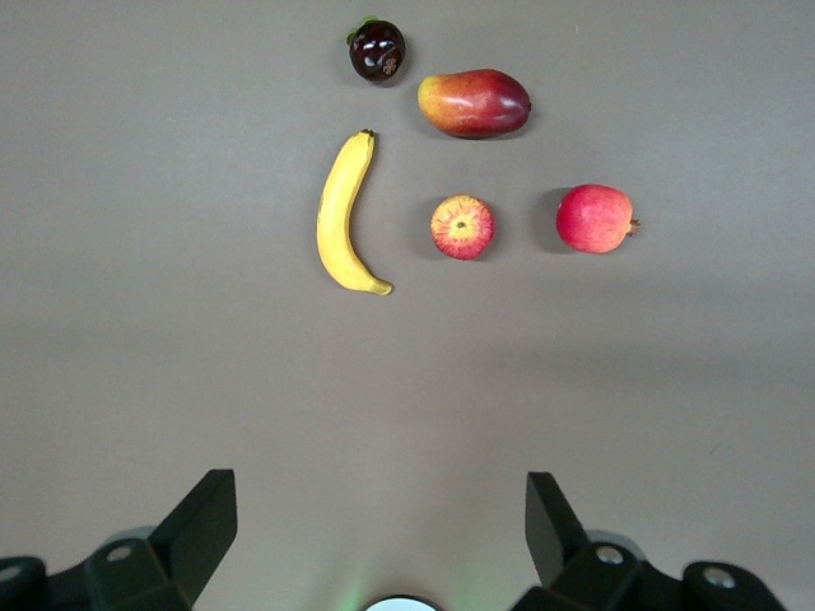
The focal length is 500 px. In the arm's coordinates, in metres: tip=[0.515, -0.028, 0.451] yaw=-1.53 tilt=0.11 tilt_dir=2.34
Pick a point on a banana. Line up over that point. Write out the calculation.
Banana: pixel (344, 266)
Spot straight below the gripper: (434, 301)
Offset right in the image ~ -0.103 m
Offset up in the image ~ 0.047 m
Image right, in the arm's axes = (cos(yaw), sin(yaw)) = (cos(-1.53), sin(-1.53)) = (0.041, -0.999)
Image up, in the arm's axes = (-sin(yaw), cos(yaw)) = (0.999, 0.041)
Move = offset right * image right + offset up * image up = -0.103 * (0.041, -0.999) + 0.047 * (0.999, 0.041) = (0.043, 0.105) m
Target = tip + move = (0.515, -0.028) + (0.043, 0.105) = (0.558, 0.077) m
Length of the move = sqrt(0.043**2 + 0.105**2) = 0.113 m
Lined up already (within 0.02 m)? 0.113 >= 0.02, so no
